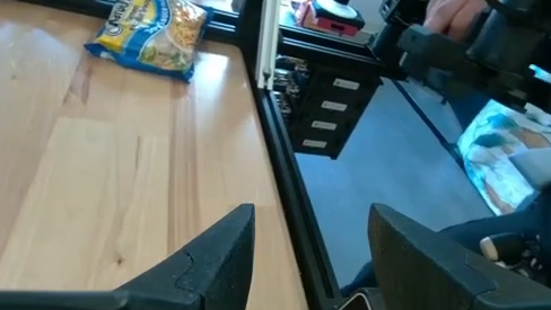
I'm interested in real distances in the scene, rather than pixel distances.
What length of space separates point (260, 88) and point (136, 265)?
0.275 m

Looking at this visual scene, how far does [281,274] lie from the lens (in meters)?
0.272

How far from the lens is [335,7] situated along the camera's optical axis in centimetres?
265.7

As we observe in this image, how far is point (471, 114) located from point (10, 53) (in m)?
2.681

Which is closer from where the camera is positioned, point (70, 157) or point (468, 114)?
point (70, 157)

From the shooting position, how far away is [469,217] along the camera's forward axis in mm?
1842

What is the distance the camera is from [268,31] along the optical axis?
46.1 centimetres

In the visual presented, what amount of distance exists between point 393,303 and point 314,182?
5.152ft

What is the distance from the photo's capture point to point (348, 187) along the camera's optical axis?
1.701 m

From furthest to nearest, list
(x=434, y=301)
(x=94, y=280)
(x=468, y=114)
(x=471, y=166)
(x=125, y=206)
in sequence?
(x=468, y=114), (x=471, y=166), (x=125, y=206), (x=94, y=280), (x=434, y=301)

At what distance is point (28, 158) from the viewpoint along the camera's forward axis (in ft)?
0.894

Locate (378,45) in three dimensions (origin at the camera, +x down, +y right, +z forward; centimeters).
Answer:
(-18.2, 17.1, 60.4)

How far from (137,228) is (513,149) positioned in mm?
2226

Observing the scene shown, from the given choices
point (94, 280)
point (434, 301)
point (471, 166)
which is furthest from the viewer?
point (471, 166)

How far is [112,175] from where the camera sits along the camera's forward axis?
286 mm

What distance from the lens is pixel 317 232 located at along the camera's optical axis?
0.305 metres

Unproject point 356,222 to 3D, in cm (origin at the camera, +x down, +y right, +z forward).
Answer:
(28.6, 34.0, 154.1)

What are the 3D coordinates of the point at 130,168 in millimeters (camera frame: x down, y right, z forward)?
(11, -118, 297)

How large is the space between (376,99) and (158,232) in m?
2.455

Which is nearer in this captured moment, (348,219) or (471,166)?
(348,219)

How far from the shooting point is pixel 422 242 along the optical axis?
0.255 ft

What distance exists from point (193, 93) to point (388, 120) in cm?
212.5

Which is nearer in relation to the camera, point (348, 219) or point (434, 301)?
point (434, 301)
